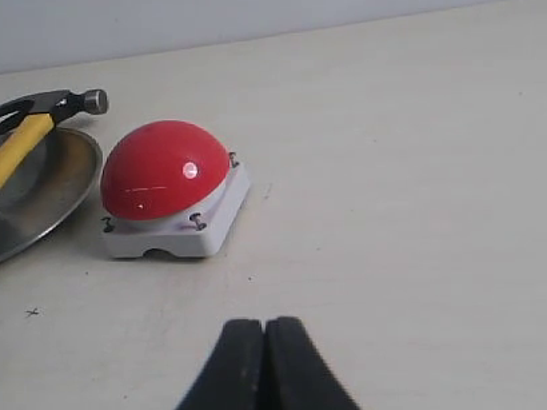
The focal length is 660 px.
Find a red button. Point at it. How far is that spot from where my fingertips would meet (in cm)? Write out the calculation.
Where the fingertips would meet: at (265, 368), depth ~ 12.0 cm
Red button: at (168, 163), depth ~ 43.6 cm
Forward = object depth - fingertip depth = 43.6 - 12.0 = 31.6 cm
Right of the fingertips ~ -6.0 cm
Down from the fingertips ~ -4.7 cm
Total distance = sqrt(forward**2 + right**2 + down**2) = sqrt(31.6**2 + (-6.0)**2 + (-4.7)**2) = 32.5 cm
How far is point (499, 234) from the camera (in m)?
0.396
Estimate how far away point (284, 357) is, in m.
0.099
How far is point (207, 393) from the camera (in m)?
0.089
